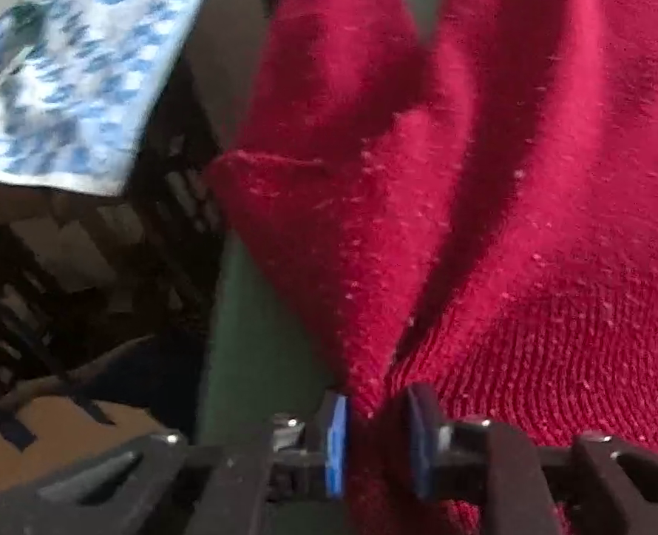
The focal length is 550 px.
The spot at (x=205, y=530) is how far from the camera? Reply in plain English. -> Somewhere near 67 mm.
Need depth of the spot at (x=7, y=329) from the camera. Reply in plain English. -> 1000 mm.
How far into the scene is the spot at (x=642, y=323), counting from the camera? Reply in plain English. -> 188 mm from the camera.
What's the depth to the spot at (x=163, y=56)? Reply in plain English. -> Somewhere near 455 mm.
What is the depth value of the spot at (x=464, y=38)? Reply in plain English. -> I'd estimate 319 mm.
